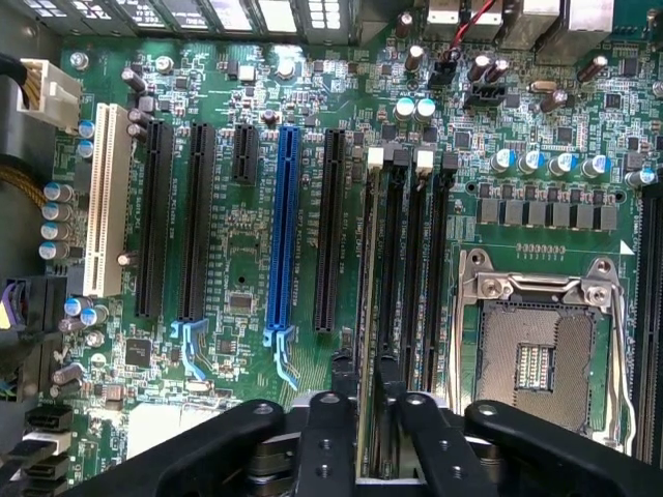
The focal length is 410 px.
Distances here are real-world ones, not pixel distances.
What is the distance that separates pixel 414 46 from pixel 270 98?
0.232 feet

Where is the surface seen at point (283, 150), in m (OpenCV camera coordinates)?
(-0.021, -0.045, 0.180)

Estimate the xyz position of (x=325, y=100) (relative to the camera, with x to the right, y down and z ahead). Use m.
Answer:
(-0.002, -0.071, 0.189)

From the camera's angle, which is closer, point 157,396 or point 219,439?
point 219,439

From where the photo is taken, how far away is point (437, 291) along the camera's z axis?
0.595ft

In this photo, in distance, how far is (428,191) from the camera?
0.603 feet

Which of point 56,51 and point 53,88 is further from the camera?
point 56,51

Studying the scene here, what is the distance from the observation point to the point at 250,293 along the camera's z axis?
7.44 inches

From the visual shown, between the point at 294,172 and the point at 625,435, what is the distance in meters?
0.19

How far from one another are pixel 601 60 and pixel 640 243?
0.08m

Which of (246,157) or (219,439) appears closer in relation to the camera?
(219,439)

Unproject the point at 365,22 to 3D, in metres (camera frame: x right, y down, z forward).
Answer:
(0.016, -0.107, 0.188)

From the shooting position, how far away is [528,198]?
183mm

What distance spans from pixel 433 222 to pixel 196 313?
0.11 m

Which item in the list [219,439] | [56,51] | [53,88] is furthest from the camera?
[56,51]

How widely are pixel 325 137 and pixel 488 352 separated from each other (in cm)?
12.0

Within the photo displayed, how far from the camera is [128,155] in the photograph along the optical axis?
0.19 meters

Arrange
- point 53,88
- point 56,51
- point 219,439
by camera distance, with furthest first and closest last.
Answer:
point 56,51, point 53,88, point 219,439

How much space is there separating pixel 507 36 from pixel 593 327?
0.13m

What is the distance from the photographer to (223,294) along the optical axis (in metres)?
0.19

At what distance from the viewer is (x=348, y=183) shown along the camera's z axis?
0.19m

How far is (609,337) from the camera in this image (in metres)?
0.18

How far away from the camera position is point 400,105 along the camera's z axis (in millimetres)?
178
